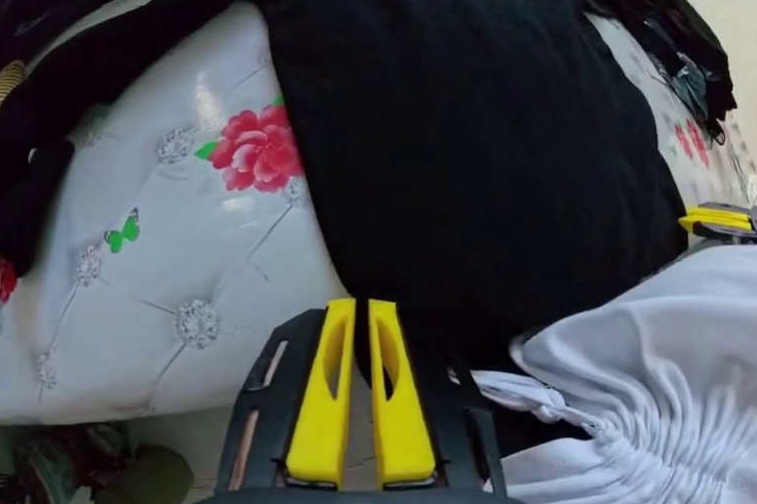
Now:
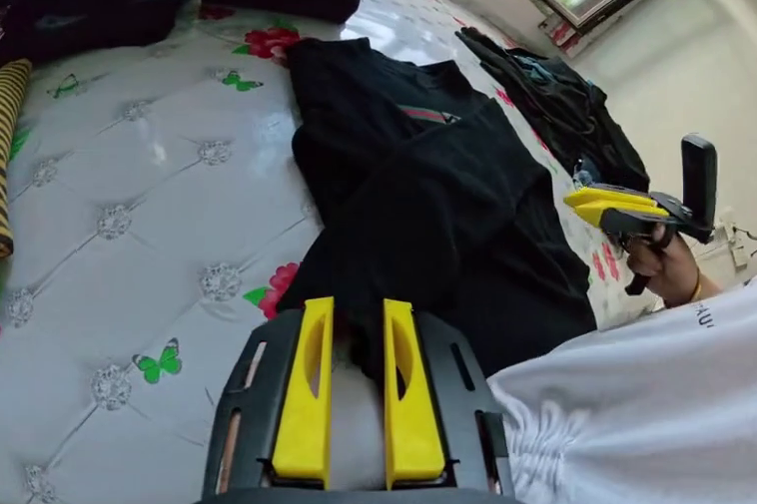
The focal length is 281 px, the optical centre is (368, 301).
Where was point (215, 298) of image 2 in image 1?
[168, 162]
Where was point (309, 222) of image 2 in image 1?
[267, 70]
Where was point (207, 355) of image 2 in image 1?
[160, 217]
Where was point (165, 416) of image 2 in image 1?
[126, 282]
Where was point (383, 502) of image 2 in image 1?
on the gripper
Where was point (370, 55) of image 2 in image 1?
out of view
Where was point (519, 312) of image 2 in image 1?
[569, 154]
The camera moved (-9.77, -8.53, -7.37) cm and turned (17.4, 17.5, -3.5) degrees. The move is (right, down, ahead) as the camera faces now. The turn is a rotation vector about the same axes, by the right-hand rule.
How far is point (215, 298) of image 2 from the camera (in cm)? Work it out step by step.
Match in image 1: (168, 162)
Lens distortion: too large to triangulate
Estimated depth ~ 25.4 cm
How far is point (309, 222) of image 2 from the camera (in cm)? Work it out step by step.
Match in image 1: (267, 70)
Lens distortion: too large to triangulate
Estimated depth ~ 32.0 cm
